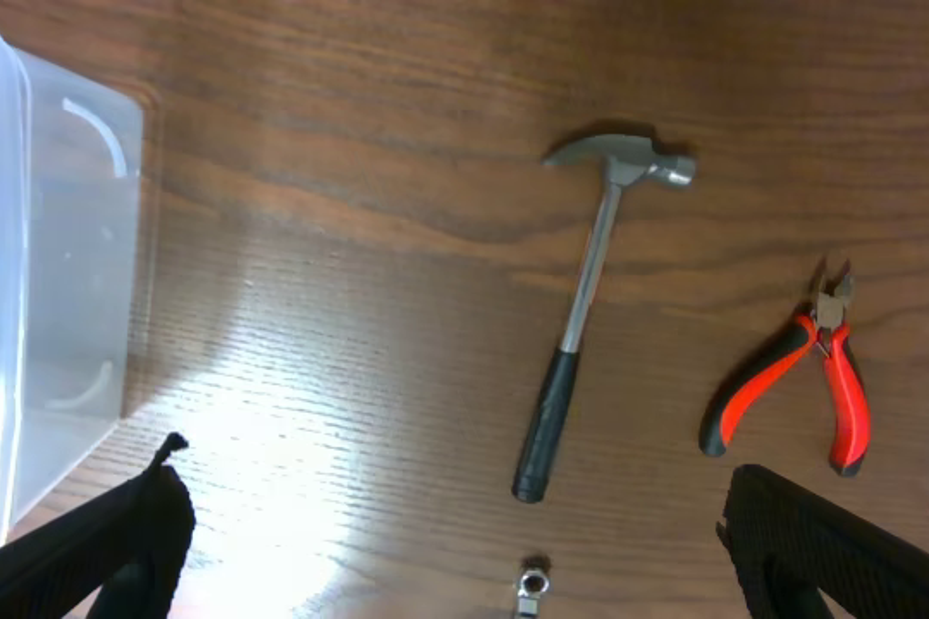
[INFO] nearer to end effector the pliers vs the container near (23, 134): container
[INFO] the black handle near (547, 423) distance (gripper tips) (m): 0.183
